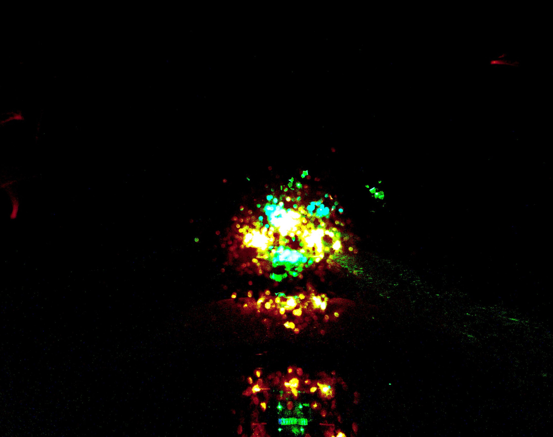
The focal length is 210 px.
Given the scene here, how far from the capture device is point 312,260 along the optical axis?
15.7 feet

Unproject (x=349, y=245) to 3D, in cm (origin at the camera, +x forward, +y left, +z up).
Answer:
(977, -325, -134)

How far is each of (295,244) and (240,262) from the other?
10.5ft

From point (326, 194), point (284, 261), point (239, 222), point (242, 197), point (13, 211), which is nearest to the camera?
point (284, 261)

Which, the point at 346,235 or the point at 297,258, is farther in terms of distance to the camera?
the point at 346,235

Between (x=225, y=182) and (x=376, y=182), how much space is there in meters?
56.8

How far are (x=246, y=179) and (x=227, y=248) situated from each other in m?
67.2

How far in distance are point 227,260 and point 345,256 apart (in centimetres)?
430

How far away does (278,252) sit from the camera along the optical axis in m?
4.83

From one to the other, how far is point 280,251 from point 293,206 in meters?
44.7

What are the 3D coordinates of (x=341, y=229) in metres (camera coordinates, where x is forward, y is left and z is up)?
(12.81, -3.79, -0.71)

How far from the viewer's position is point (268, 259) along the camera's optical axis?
4857 millimetres

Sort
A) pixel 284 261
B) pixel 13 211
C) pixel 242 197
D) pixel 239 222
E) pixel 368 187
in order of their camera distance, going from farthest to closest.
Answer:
pixel 242 197 → pixel 239 222 → pixel 368 187 → pixel 13 211 → pixel 284 261

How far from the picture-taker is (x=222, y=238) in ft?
58.4

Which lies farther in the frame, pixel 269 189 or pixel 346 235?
pixel 269 189

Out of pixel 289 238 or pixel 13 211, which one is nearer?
pixel 289 238

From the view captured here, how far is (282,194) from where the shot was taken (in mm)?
49942

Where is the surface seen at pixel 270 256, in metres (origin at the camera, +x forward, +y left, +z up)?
(4.83, 0.23, -0.90)

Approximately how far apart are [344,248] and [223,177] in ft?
237

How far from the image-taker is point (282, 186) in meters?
50.0

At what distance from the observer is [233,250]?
10.4 meters

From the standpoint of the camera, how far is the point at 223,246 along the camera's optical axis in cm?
1212

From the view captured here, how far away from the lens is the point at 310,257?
4.80 m
